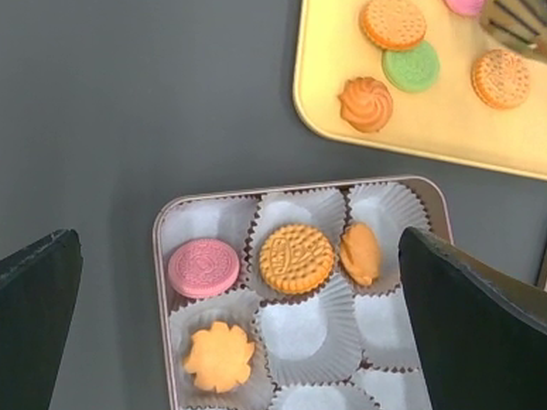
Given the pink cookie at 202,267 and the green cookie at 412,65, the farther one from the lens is the green cookie.
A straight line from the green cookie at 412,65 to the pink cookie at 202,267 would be 22.1 centimetres long.
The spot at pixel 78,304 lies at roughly 34.1 centimetres from the camera.
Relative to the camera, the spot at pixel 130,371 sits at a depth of 34.5 centimetres.
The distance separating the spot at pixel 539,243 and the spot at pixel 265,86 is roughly 24.3 centimetres.
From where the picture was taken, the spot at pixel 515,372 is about 9.0 centimetres away.
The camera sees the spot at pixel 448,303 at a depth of 11.7 centimetres.
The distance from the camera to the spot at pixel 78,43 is 35.9 centimetres.
